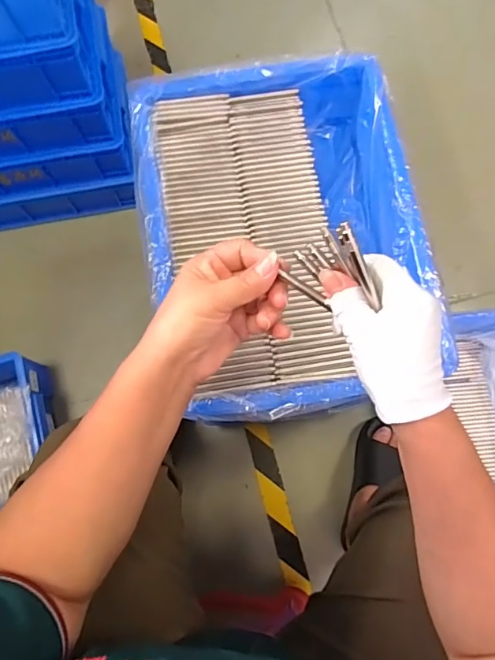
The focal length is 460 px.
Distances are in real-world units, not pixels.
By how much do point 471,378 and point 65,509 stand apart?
2.578 ft

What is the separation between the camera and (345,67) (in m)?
0.550

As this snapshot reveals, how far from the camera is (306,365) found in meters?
0.497

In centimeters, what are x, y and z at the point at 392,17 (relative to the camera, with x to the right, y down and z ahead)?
(34.0, -73.0, 106.7)

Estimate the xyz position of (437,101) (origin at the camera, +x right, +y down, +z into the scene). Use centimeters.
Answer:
(42.0, -50.5, 101.1)

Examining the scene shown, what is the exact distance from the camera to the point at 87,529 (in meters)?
0.323

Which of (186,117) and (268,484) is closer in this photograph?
(186,117)

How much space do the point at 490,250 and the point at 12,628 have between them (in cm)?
97.8

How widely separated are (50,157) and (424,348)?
2.418 feet

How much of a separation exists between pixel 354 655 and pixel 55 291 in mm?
827

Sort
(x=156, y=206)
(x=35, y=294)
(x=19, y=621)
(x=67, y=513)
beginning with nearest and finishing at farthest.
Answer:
(x=19, y=621) → (x=67, y=513) → (x=156, y=206) → (x=35, y=294)

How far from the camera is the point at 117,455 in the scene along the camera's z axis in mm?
328

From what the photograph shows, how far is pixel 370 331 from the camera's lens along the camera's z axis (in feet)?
1.054

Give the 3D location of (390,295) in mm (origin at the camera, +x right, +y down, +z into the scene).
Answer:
(100, -24, 320)

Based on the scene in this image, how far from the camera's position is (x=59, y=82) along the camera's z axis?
2.104 ft

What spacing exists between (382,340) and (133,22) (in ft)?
3.620

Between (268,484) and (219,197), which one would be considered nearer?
(219,197)

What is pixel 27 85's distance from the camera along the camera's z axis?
0.638m

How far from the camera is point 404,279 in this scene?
320 mm

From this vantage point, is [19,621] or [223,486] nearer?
[19,621]

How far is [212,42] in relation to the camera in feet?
3.524

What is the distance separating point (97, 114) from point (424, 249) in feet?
1.768

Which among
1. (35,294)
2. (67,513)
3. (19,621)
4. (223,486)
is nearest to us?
(19,621)
